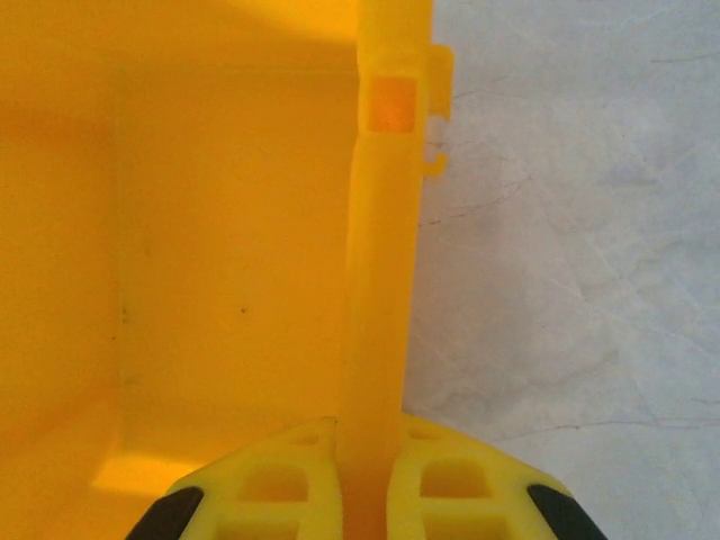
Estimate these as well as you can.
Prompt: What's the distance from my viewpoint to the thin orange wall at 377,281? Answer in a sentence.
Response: Measured from the camera, the thin orange wall at 377,281 is 63 mm away.

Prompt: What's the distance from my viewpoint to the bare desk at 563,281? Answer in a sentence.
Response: Measured from the camera, the bare desk at 563,281 is 134 mm away.

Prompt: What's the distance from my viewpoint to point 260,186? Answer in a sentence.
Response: Measured from the camera, point 260,186 is 141 mm away.

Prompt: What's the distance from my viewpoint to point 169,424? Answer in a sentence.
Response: Measured from the camera, point 169,424 is 157 mm away.

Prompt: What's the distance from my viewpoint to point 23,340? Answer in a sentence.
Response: Measured from the camera, point 23,340 is 123 mm away.

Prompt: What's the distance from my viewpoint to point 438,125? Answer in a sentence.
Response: Measured from the camera, point 438,125 is 134 mm away.

